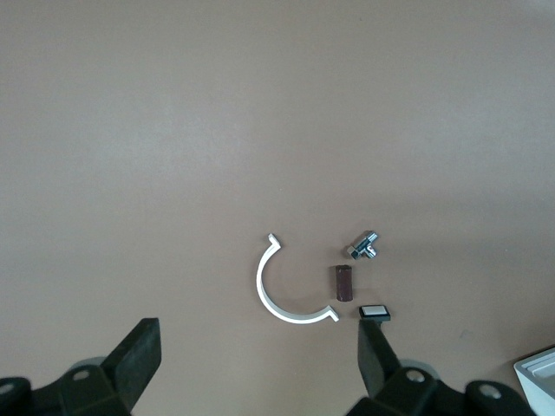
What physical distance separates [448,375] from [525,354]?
0.149 m

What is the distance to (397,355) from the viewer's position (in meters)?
0.644

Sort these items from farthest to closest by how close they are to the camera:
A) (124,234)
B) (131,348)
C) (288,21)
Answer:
(124,234) → (288,21) → (131,348)

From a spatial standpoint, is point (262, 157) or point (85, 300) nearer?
point (262, 157)

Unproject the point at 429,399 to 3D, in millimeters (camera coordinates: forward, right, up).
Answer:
(96, 43, -54)

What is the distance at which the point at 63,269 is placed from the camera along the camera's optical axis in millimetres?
633

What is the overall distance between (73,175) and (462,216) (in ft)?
2.334

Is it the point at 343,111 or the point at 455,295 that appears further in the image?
the point at 455,295

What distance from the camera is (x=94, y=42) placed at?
1.889 ft

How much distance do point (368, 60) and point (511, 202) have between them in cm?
36.0

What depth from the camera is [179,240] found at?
0.620 meters

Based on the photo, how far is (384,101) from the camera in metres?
0.580

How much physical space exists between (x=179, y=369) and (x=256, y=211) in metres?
0.350

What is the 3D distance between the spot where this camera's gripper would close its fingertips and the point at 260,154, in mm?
463

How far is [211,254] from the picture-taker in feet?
2.044

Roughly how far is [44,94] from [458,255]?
79.9 centimetres

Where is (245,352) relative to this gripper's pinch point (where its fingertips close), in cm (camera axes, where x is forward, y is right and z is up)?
(48.3, -5.6, -21.0)

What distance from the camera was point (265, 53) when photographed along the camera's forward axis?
1.881ft

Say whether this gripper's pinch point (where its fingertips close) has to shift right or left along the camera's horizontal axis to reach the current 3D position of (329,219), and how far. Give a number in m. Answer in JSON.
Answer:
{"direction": "right", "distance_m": 0.099}

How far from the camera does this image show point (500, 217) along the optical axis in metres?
0.604

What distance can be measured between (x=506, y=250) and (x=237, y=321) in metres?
0.517

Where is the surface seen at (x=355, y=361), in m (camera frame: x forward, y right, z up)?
(0.646, 0.146, -0.290)

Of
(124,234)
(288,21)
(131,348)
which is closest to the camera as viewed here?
(131,348)

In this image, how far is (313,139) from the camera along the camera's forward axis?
0.591 m

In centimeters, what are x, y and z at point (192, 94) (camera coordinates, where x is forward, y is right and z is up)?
(58.4, -15.2, 20.5)

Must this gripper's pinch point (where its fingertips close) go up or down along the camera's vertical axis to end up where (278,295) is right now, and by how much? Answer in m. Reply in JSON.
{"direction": "down", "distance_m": 0.094}
